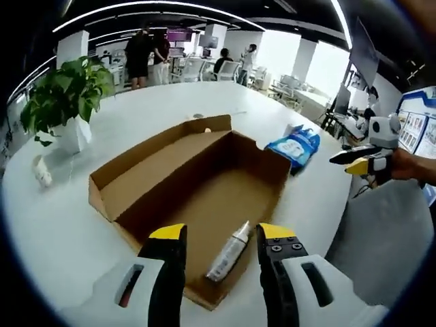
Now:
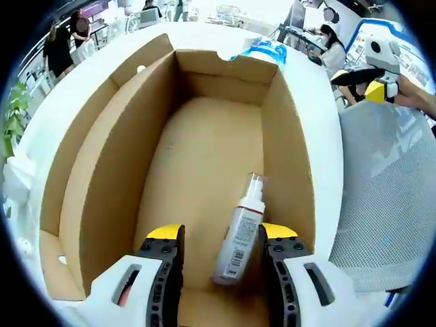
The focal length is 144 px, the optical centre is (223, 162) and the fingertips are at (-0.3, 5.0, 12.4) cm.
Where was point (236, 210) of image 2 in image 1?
[230, 238]
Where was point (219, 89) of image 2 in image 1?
[252, 166]
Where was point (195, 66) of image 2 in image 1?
[240, 146]
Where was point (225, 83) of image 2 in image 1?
[257, 163]
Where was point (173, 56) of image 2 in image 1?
[229, 134]
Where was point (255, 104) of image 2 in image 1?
[272, 184]
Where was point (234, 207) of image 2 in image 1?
[230, 236]
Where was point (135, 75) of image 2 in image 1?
[202, 133]
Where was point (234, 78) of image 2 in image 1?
[263, 162]
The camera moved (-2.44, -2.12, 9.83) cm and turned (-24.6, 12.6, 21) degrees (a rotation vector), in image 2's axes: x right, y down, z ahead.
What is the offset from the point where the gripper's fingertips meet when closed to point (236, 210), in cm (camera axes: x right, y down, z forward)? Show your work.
Match in image 1: (230, 238)
Lens distortion: too large to triangulate
Depth by eye ≈ 12.6 cm
Right of the camera ≈ 1.2 cm
Down from the camera ≈ 4.4 cm
Offset = (right, down, depth) − fingertips = (1.2, 4.4, 12.6) − (-0.3, 5.0, 12.4) = (1.5, -0.6, 0.2) cm
Would the fingertips close on that exact spot? yes
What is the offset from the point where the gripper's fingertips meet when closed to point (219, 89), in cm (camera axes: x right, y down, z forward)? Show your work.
Match in image 1: (252, 166)
Lens distortion: too large to triangulate
Depth by eye ≈ 21.3 cm
Right of the camera ≈ -0.6 cm
Down from the camera ≈ -11.8 cm
Offset = (right, down, depth) − fingertips = (-0.6, -11.8, 21.3) − (-0.3, 5.0, 12.4) = (-0.3, -16.8, 8.9) cm
Would the fingertips close on that exact spot? no
